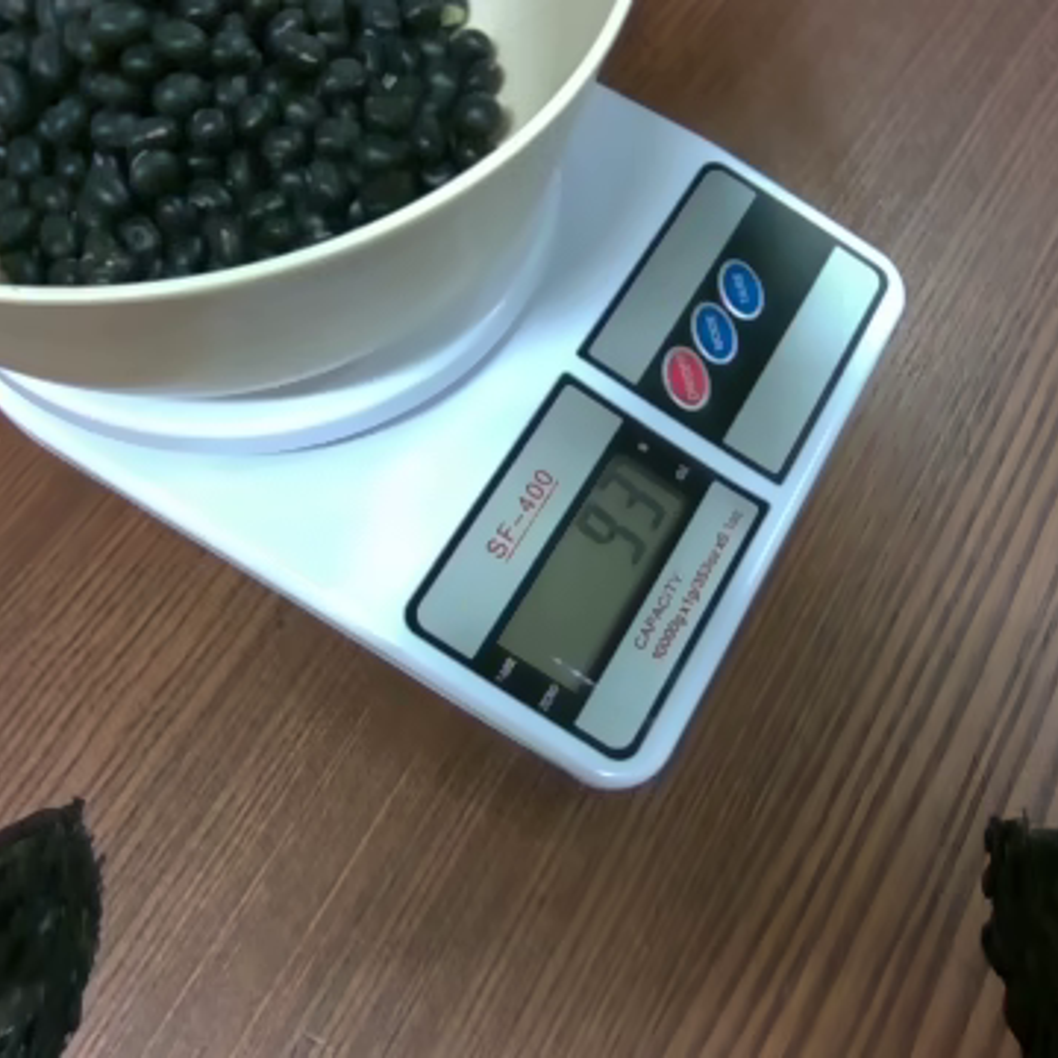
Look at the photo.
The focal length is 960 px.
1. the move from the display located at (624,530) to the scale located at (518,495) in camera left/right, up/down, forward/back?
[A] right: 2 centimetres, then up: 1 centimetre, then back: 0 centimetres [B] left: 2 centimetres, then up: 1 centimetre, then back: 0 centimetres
B
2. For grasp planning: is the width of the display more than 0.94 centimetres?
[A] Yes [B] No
A
